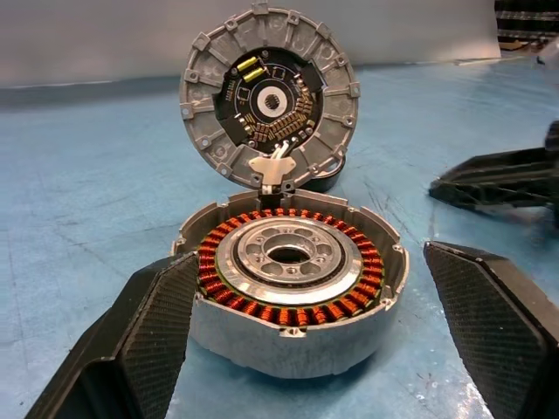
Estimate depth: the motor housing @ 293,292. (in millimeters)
I'd say 121 mm.
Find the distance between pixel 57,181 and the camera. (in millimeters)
Depth: 237 mm.
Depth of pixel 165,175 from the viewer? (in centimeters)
Estimated at 25.2 cm.
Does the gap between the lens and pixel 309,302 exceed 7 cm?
yep
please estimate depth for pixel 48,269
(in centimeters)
It's 16.3 cm away.
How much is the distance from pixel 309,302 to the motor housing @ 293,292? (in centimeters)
The distance is about 0.7 cm.
